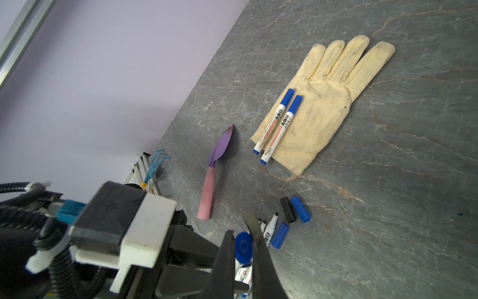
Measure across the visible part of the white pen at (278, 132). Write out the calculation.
Physical span: about 13.7 cm
Edge pixels: (262, 163), (300, 95)
Span in pixels = sqrt((300 - 262)^2 + (163 - 95)^2) = 78 px
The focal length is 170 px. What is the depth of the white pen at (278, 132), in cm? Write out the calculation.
Distance = focal length * physical span / span in pixels = 170 * 13.7 / 78 = 29.9 cm
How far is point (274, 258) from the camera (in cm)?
25.3
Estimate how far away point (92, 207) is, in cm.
9.1
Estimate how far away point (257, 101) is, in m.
0.397
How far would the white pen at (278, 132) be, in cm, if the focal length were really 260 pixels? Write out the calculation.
Distance = focal length * physical span / span in pixels = 260 * 13.7 / 78 = 45.7 cm
